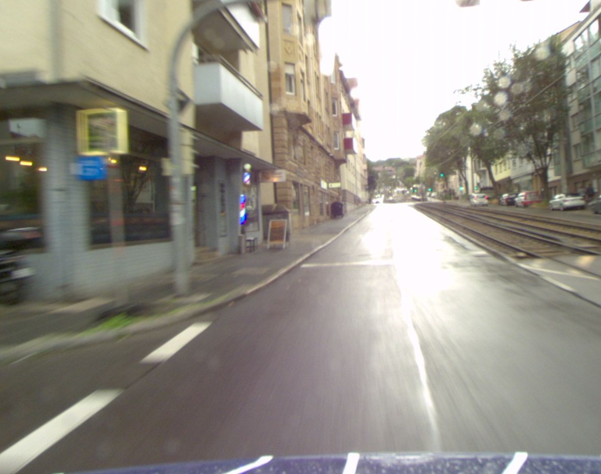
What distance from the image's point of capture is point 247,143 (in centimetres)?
1929

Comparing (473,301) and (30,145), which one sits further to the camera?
(30,145)

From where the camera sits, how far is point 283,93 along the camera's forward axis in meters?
26.3

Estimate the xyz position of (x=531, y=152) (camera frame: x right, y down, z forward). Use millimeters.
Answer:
(20827, -7574, 41795)

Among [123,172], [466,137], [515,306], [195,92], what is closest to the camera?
[515,306]

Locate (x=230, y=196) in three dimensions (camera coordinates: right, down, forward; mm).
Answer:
(-2196, -1387, 16826)

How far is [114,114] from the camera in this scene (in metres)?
9.21

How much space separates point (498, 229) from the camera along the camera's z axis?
26.1 m

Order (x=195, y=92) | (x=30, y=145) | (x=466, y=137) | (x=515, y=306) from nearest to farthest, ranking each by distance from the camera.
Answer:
(x=515, y=306), (x=30, y=145), (x=195, y=92), (x=466, y=137)

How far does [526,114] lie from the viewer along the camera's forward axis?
3947cm

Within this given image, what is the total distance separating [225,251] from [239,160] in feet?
9.93

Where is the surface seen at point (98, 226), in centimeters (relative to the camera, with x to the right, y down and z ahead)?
(-370, -23, 981)

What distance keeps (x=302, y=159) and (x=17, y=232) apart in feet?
73.5

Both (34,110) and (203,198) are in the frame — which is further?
(203,198)

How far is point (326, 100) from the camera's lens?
44.8 metres

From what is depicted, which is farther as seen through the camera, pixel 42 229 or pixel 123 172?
pixel 123 172

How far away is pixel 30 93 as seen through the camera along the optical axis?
29.2 feet

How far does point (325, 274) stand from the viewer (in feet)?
41.1

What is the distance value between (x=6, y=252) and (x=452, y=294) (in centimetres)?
746

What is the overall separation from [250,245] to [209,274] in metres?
6.27

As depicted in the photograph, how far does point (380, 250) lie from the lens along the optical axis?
61.1ft

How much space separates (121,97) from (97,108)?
1999 millimetres

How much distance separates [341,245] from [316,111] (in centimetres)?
1953
